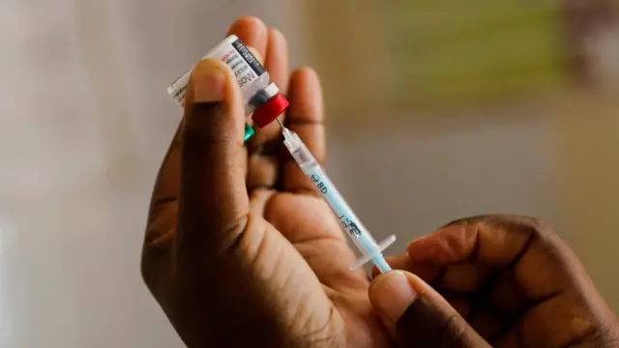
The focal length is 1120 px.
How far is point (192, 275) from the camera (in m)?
0.454
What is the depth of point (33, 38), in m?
0.625
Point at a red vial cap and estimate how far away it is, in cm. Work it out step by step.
Location: (270, 110)
Edges: (254, 123), (286, 99)
Size in pixels = sqrt((286 - 254)^2 + (123 - 99)^2) = 40 px
Actual size: about 1.8 cm
Depth = focal length * actual size / size in pixels = 1120 * 1.8 / 40 = 50.4 cm
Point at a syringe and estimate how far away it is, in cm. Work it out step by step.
Location: (338, 203)
Edges: (278, 120), (386, 271)
Size in pixels = sqrt((386 - 278)^2 + (271 - 120)^2) = 186 px
Actual size: about 8.6 cm
Depth = focal length * actual size / size in pixels = 1120 * 8.6 / 186 = 51.8 cm
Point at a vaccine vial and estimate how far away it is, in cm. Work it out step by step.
Location: (247, 80)
Edges: (204, 58), (285, 109)
Size in pixels = sqrt((285 - 204)^2 + (109 - 58)^2) = 96 px
Actual size: about 4.1 cm
Depth = focal length * actual size / size in pixels = 1120 * 4.1 / 96 = 47.8 cm
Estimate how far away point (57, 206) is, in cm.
63.0
